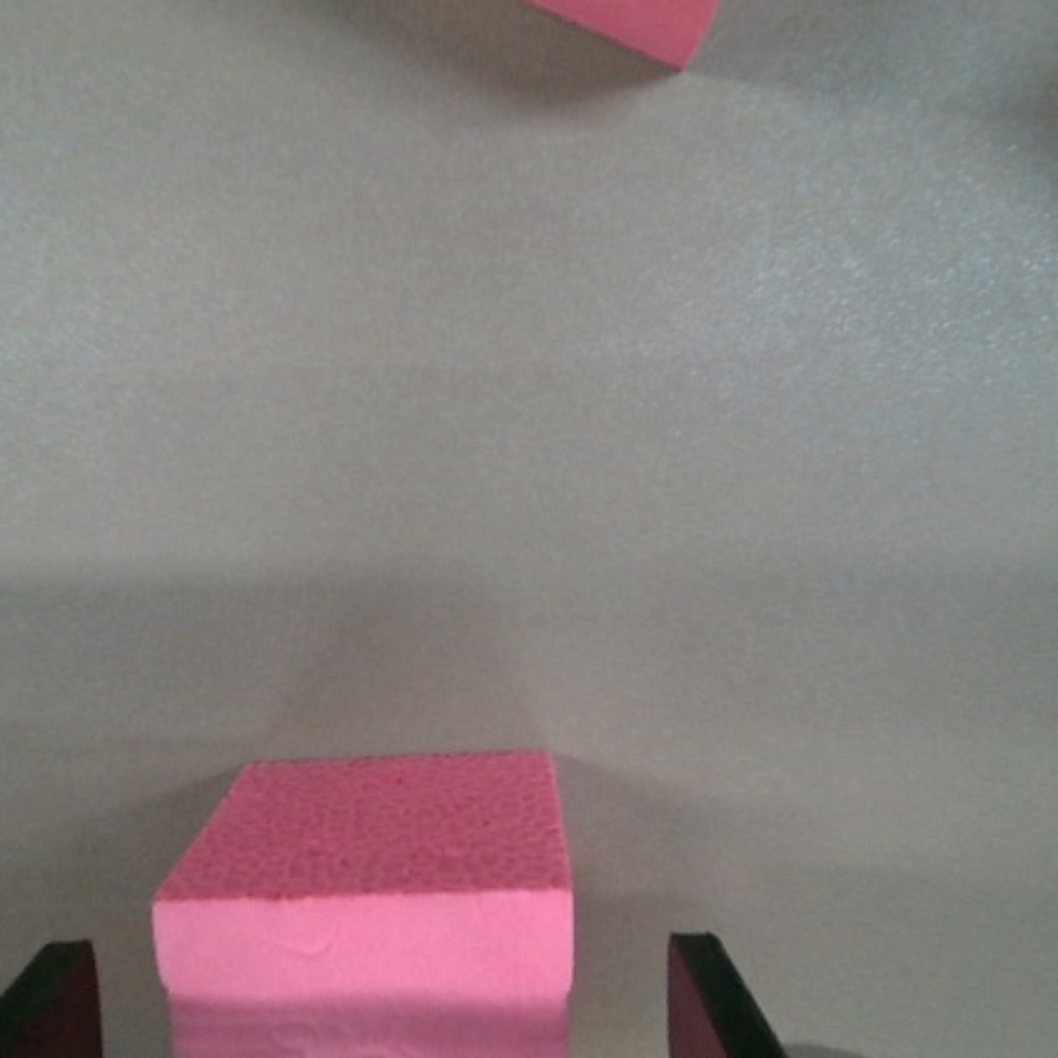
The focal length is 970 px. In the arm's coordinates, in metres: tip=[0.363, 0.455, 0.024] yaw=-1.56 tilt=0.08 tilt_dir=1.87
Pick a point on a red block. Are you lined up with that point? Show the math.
Red block: pixel (375, 964)
Where the gripper would land: (383, 954)
Error right in the image: about 0.004 m
Error up in the image: about 0.016 m
Image right, in the arm's axes = (cos(yaw), sin(yaw)) = (cos(-1.56), sin(-1.56)) = (0.011, -1.000)
Image up, in the arm's axes = (-sin(yaw), cos(yaw)) = (1.000, 0.011)
Move = error right * image right + error up * image up = 0.004 * (0.011, -1.000) + 0.016 * (1.000, 0.011) = (0.016, -0.004) m
Target = tip + move = (0.363, 0.455) + (0.016, -0.004) = (0.379, 0.451) m
Length of the move = sqrt(0.016^2 + (-0.004)^2) = 0.016 m
Lined up (within 0.02 m)? 0.016 < 0.02, so yes
